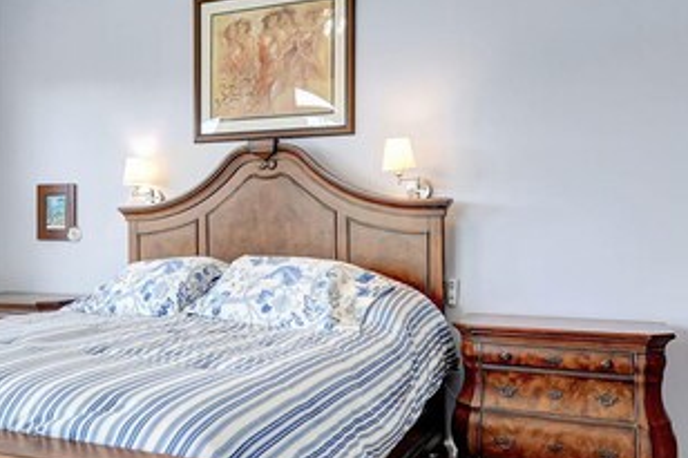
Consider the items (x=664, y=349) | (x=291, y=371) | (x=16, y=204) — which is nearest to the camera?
(x=291, y=371)

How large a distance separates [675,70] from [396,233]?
143 cm

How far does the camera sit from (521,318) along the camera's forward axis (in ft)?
9.71

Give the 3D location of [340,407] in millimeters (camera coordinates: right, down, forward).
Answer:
(-15, 527, 1934)

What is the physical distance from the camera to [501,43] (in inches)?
124

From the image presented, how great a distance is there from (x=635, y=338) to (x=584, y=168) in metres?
0.87

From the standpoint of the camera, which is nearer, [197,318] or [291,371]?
[291,371]

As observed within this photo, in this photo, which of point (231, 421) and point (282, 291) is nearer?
point (231, 421)

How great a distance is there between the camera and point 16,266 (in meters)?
4.28

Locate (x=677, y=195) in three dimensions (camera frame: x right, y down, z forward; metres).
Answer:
(1.44, -0.15, 2.88)

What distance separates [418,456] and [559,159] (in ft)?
4.88

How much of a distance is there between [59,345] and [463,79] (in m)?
2.18

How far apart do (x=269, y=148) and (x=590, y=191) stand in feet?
5.38

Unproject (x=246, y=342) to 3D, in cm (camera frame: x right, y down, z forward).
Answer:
(-36, 42, 238)

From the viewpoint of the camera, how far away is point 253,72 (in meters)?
3.62

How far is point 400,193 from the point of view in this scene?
3.32 meters

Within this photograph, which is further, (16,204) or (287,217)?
(16,204)

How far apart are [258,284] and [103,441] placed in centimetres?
157

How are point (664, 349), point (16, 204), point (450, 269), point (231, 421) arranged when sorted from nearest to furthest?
point (231, 421), point (664, 349), point (450, 269), point (16, 204)

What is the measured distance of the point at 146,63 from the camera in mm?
3901

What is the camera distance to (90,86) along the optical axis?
406 centimetres

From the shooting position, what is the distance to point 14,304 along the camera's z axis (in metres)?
3.67

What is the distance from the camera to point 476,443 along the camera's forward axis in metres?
2.68
